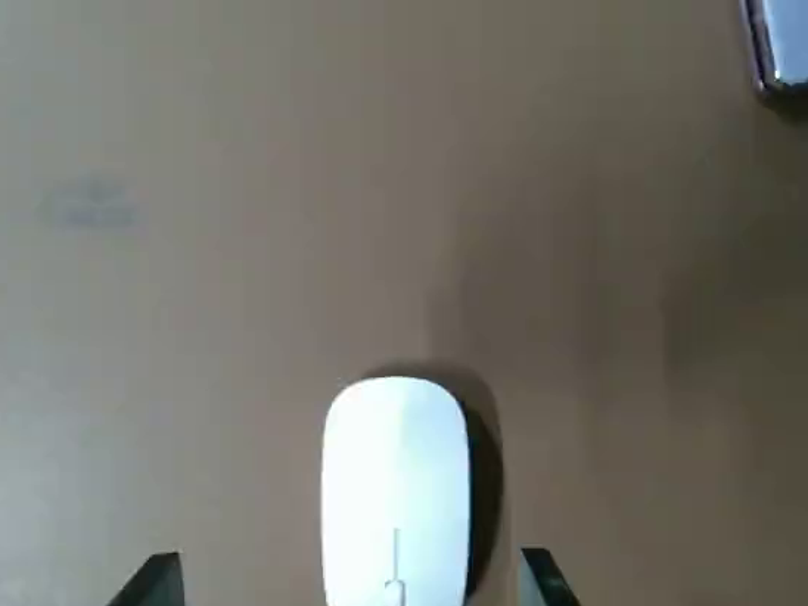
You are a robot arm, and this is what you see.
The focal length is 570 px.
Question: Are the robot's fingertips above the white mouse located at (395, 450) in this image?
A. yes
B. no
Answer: B. no

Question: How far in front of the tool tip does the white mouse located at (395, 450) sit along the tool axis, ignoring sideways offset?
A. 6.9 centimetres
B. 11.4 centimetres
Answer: A. 6.9 centimetres

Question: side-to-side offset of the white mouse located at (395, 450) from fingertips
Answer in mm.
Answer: 12 millimetres right.

